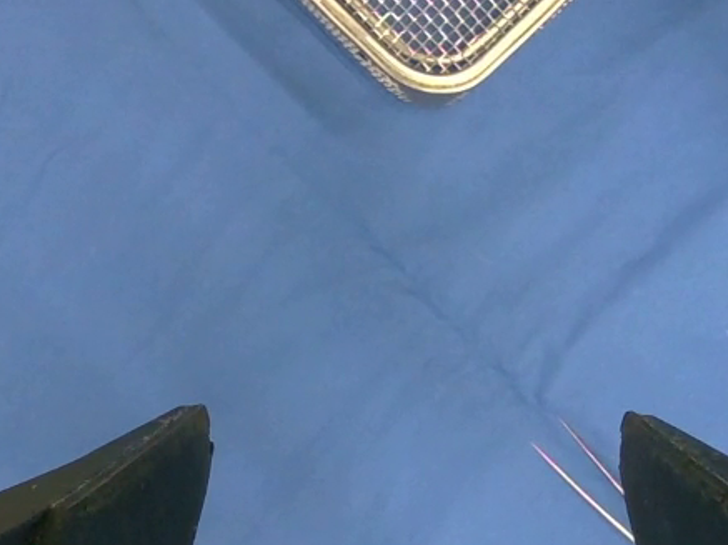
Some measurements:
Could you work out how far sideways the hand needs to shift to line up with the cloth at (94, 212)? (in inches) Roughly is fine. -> Left by 6 inches.
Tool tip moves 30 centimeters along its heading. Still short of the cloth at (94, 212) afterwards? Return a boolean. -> False
